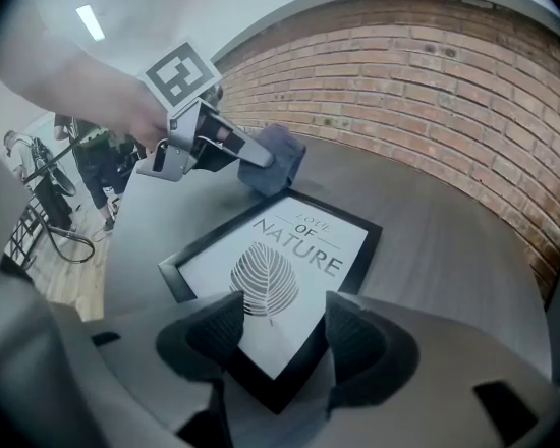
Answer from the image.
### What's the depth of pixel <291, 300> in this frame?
Close to 11.7 centimetres.

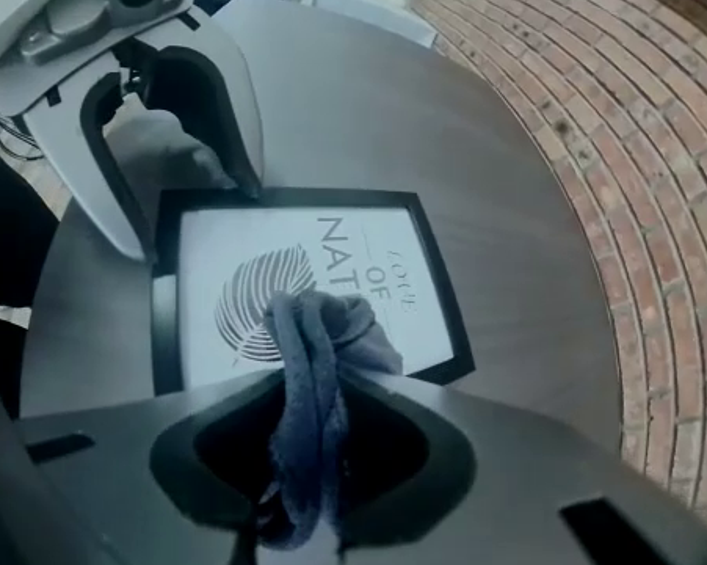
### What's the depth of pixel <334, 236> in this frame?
Close to 16.5 centimetres.

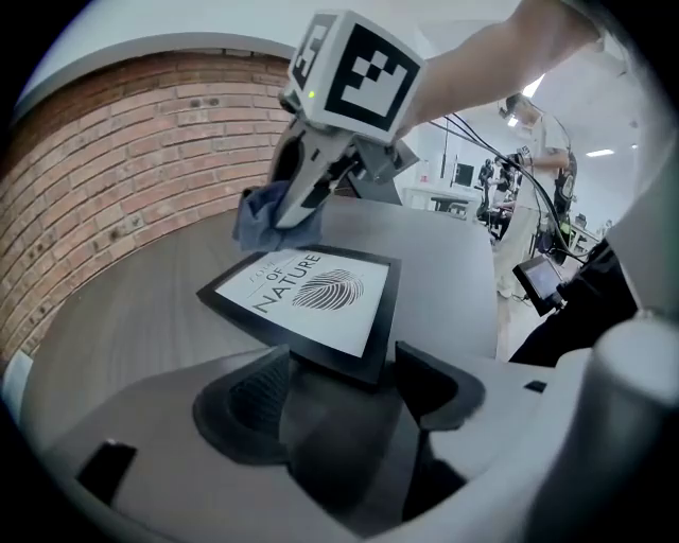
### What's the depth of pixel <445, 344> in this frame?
Close to 11.2 centimetres.

